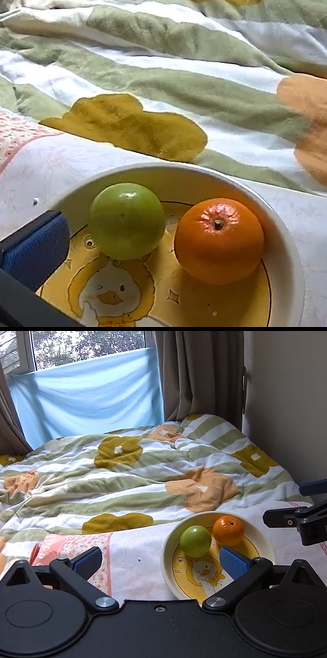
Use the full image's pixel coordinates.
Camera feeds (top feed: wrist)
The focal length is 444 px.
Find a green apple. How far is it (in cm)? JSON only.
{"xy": [128, 229], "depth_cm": 28.1}
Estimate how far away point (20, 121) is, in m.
0.49
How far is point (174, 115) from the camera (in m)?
0.67
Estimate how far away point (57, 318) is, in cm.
6.4
